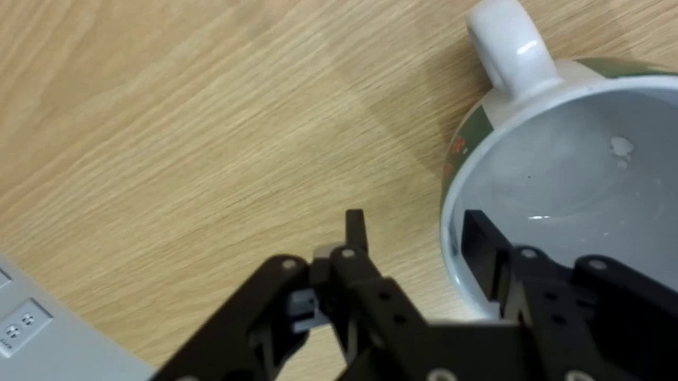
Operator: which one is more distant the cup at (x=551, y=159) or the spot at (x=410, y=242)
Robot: spot at (x=410, y=242)
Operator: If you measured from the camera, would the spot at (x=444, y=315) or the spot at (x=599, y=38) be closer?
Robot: spot at (x=599, y=38)
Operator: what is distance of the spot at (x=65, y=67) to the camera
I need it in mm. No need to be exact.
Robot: 263
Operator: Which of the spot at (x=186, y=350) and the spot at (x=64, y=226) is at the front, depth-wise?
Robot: spot at (x=186, y=350)
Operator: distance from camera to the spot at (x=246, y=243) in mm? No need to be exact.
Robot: 302
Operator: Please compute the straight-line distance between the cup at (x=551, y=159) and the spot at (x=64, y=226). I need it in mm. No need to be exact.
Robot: 376
